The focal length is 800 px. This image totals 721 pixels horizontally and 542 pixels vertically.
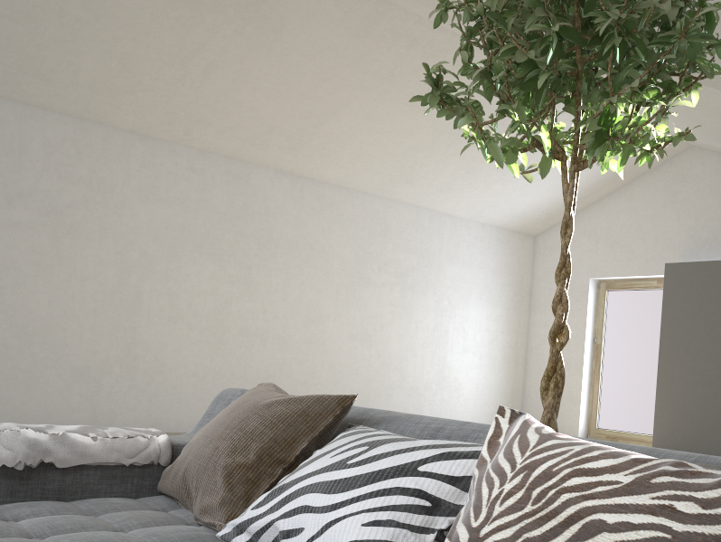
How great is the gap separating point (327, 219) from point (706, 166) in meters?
4.46

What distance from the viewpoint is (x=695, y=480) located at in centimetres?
88

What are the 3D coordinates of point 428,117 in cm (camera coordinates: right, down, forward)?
(69, -152, 818)

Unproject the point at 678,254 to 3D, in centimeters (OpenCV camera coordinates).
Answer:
(379, -20, 939)

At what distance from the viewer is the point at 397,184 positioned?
9.31 meters

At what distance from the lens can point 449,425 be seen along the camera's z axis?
167 centimetres

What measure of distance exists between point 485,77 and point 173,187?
6325 millimetres

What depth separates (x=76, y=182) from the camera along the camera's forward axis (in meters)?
7.41

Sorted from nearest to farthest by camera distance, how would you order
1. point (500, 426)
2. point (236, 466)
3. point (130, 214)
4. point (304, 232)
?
point (500, 426), point (236, 466), point (130, 214), point (304, 232)

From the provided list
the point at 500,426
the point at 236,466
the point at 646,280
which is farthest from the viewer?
the point at 646,280

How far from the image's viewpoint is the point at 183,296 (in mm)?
7963

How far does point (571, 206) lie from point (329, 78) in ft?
18.5

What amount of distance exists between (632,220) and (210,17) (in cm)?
585

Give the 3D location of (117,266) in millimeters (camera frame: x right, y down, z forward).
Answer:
(-2221, -28, 7583)

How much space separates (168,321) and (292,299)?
1.42 m

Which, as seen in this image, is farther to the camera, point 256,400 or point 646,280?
point 646,280

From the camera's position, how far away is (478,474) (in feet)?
3.69

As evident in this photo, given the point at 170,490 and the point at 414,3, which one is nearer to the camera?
the point at 170,490

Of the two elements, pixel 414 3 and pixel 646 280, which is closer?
pixel 414 3

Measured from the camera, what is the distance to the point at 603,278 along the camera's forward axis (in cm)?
1023

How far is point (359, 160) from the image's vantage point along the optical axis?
344 inches

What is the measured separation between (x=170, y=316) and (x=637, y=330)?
5707 mm

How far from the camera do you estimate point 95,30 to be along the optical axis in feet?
21.4
